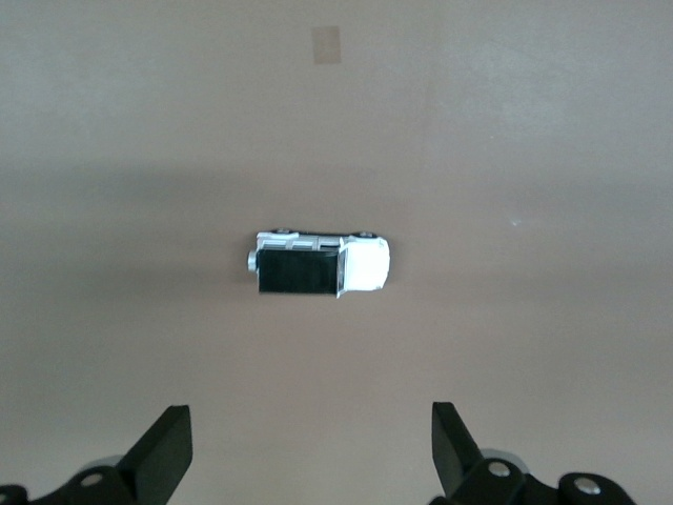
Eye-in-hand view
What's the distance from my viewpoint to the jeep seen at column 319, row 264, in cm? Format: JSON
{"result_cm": 36.0}
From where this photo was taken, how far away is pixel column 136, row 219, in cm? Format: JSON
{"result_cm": 38.7}
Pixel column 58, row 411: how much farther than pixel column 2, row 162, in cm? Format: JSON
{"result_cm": 8.3}
